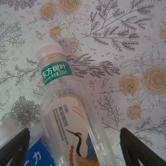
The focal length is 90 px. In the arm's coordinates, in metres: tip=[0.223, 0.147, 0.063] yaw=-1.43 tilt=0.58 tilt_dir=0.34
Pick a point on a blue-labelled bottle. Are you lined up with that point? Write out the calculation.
Blue-labelled bottle: pixel (38, 155)
Spot straight below the gripper: (74, 134)
Error right in the picture ≈ -0.044 m
Error up in the picture ≈ -0.031 m
Picture right, in the arm's axes = (cos(yaw), sin(yaw)) = (cos(-1.43), sin(-1.43)) = (0.140, -0.990)
Picture up, in the arm's axes = (-sin(yaw), cos(yaw)) = (0.990, 0.140)
Move = error right × picture right + error up × picture up = -0.044 × (0.140, -0.990) + (-0.031) × (0.990, 0.140) = (-0.037, 0.039) m
New position = tip + move = (0.223, 0.147) + (-0.037, 0.039) = (0.186, 0.186) m
Distance to move = √((-0.037)² + 0.039²) = 0.054 m
Lined up (within 0.02 m)? 0.054 ≥ 0.02, so no
